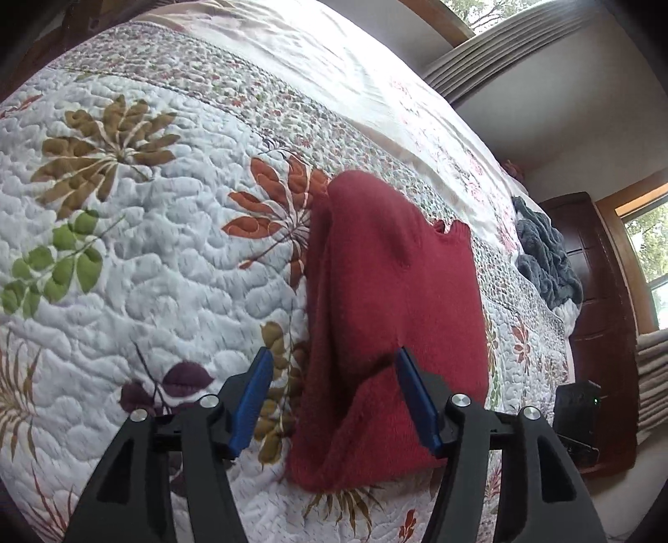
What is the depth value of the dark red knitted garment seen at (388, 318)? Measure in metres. Seen from the camera, the dark red knitted garment seen at (388, 318) lies at a depth of 0.178 metres.
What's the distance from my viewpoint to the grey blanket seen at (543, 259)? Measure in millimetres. The depth of the grey blanket seen at (543, 259) is 810 millimetres.
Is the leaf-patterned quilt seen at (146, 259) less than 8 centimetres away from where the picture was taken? no
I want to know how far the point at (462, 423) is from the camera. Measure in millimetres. The z-distance from the camera to the point at (462, 423) is 64 millimetres.
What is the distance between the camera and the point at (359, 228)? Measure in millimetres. The point at (359, 228) lies at roughly 195 millimetres from the camera.
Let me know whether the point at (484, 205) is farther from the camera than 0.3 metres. yes
